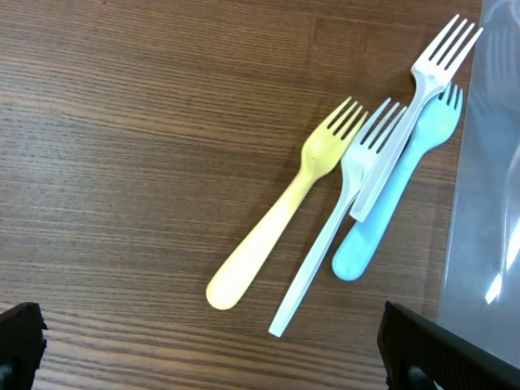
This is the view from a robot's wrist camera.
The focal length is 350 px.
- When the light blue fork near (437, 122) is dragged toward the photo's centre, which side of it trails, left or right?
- Right.
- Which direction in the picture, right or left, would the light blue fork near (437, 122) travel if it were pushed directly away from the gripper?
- Right.
